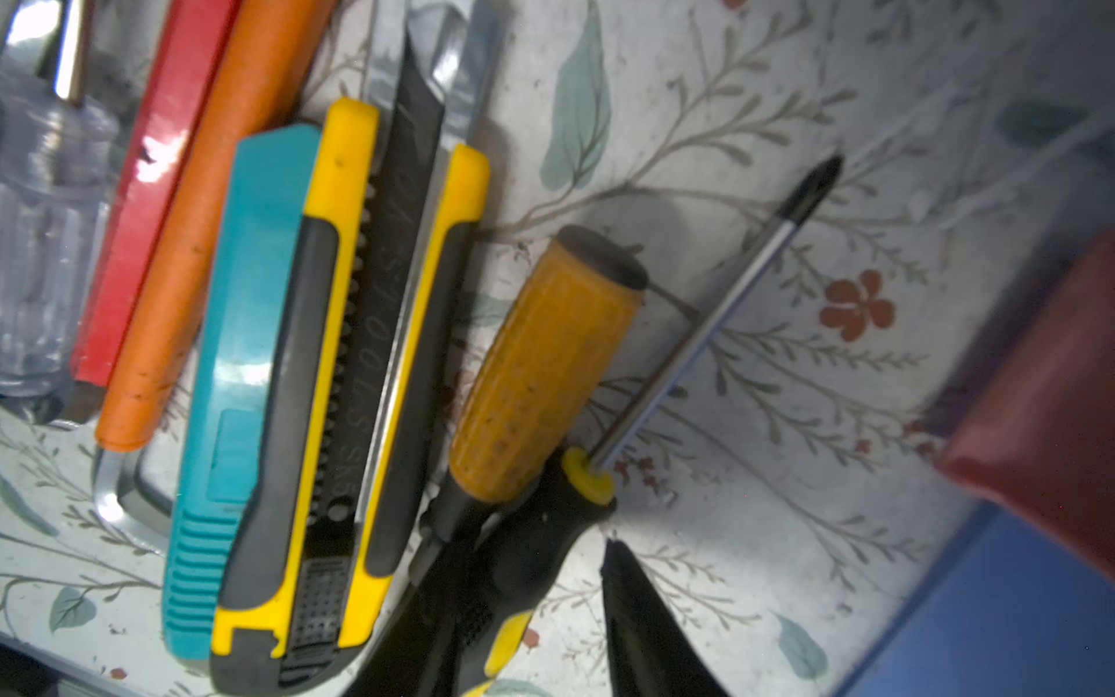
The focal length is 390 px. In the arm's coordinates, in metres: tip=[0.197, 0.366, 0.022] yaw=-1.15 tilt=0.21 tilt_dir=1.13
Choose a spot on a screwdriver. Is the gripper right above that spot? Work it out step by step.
Screwdriver: pixel (528, 572)
Where the gripper would land: (533, 563)
Gap right in the image ≈ -0.001 m
Gap up in the image ≈ 0.003 m
Image right, in the arm's axes = (cos(yaw), sin(yaw)) = (cos(-1.15), sin(-1.15)) = (0.408, -0.913)
Image up, in the arm's axes = (-sin(yaw), cos(yaw)) = (0.913, 0.408)
Move = gap right × image right + gap up × image up = -0.001 × (0.408, -0.913) + 0.003 × (0.913, 0.408) = (0.002, 0.002) m
Target = tip + move = (0.197, 0.366) + (0.002, 0.002) = (0.199, 0.368) m
Distance to move = √(0.002² + 0.002²) = 0.003 m
Lined up (within 0.02 m)? 0.003 < 0.02, so yes
